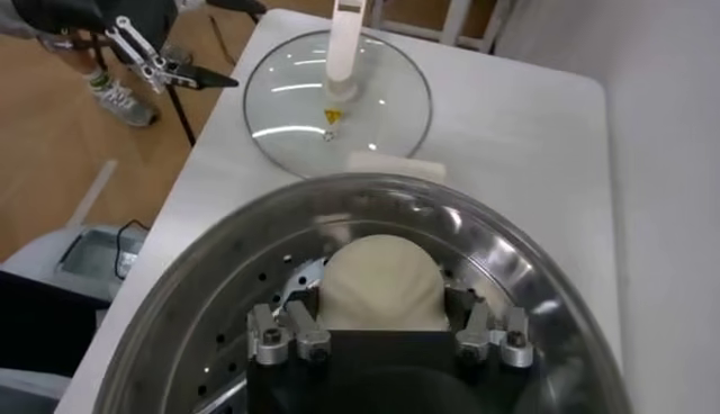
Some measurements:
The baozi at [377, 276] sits 0.230 meters from the camera.
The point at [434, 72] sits 0.608 meters from the camera.
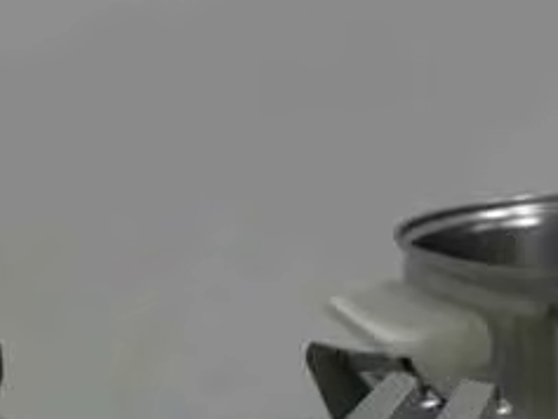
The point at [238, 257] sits 0.680 meters from the camera.
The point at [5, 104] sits 0.635 meters from the camera.
